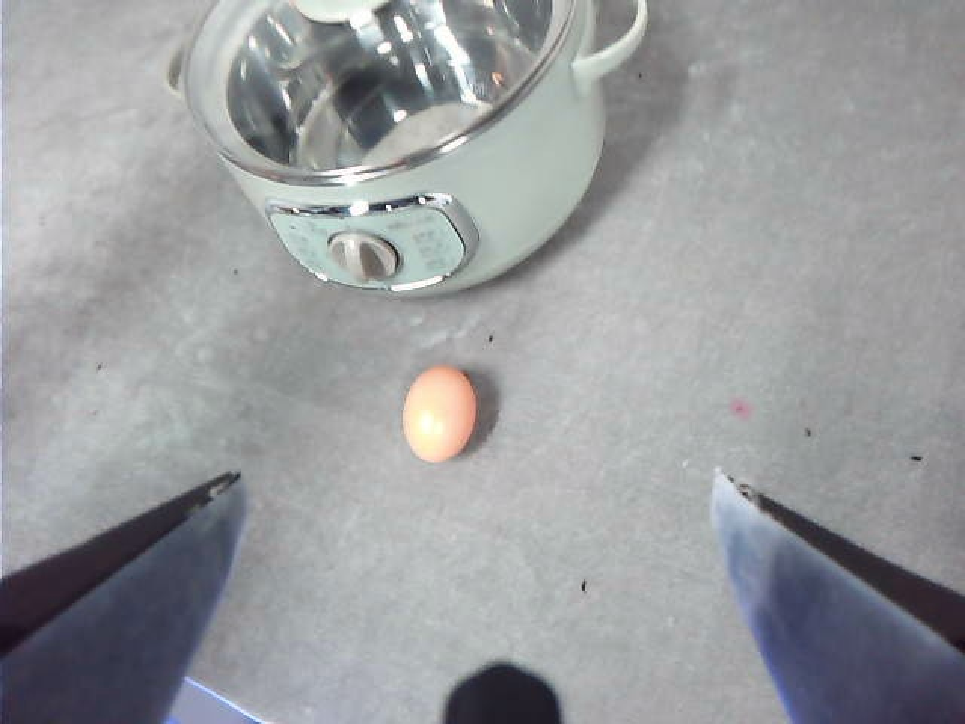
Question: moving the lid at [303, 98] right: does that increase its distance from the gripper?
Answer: no

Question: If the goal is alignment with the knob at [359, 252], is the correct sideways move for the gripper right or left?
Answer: left

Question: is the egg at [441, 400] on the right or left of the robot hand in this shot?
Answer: left

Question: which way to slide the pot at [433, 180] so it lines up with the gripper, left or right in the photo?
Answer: right

